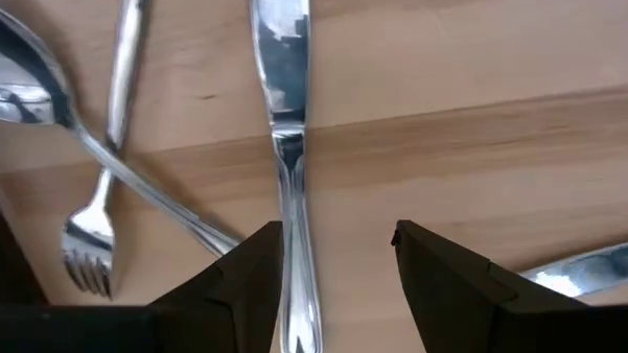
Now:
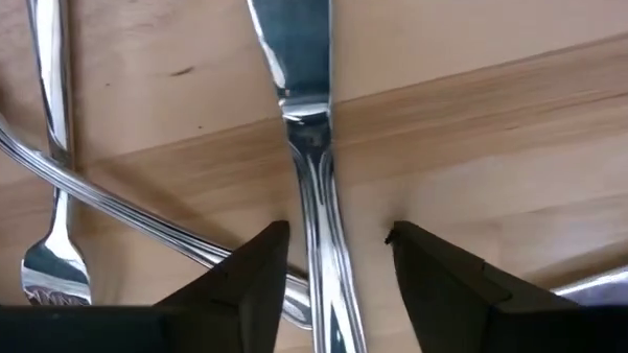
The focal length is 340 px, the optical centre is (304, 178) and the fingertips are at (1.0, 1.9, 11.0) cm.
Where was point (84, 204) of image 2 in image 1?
[123, 185]
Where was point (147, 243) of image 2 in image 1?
[164, 222]
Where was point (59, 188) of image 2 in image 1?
[106, 169]
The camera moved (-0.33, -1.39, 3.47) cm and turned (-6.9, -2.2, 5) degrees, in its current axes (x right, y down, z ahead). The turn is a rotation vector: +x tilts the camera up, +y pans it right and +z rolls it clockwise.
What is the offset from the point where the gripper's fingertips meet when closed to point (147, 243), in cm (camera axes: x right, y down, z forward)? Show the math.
Match in image 1: (164, 222)
Lens distortion: small
Without the rotation = (164, 222) rotated by (6.9, 2.2, -5) degrees = (183, 192)
Disparity in y = 192 - 243 = -51 px
Pixels from centre = 192 - 178 = 14 px
Depth = (focal length · move down - pixels from centre · move ahead) / disparity = (340 · (-1.39) - 14 · 3.47) / (-51) = (-472.6 - 48.58) / (-51) = -521.18 / (-51) = 10.2 cm
Right of the camera = (x - centre x) · depth / focal length = (147 - 304) · 10.2 / 340 = -4.7 cm
Down from the camera = (y - centre y) · depth / focal length = (243 - 178) · 10.2 / 340 = 1.9 cm
Offset = (right, down, depth) - fingertips = (-4.7, 1.9, 10.2) - (1.0, 1.9, 11.0) = (-5.7, 0.0, -0.8) cm
Between the fingers? no
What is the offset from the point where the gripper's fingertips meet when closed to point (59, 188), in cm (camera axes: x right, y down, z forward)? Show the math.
Match in image 1: (106, 169)
Lens distortion: small
Without the rotation = (106, 169) rotated by (6.9, 2.2, -5) degrees = (120, 145)
Disparity in x = 120 - 59 = 61 px
Pixels from centre = 120 - 304 = -184 px
Depth = (focal length · move right - pixels from centre · move ahead) / disparity = (340 · (-0.33) - (-184) · 3.47) / 61 = (-112.2 - (-638.48)) / 61 = 526.28 / 61 = 8.6 cm
Right of the camera = (x - centre x) · depth / focal length = (59 - 304) · 8.6 / 340 = -6.2 cm
Down from the camera = (y - centre y) · depth / focal length = (188 - 178) · 8.6 / 340 = 0.3 cm
Offset = (right, down, depth) - fingertips = (-6.2, 0.3, 8.6) - (1.0, 1.9, 11.0) = (-7.2, -1.6, -2.4) cm
Between the fingers? no
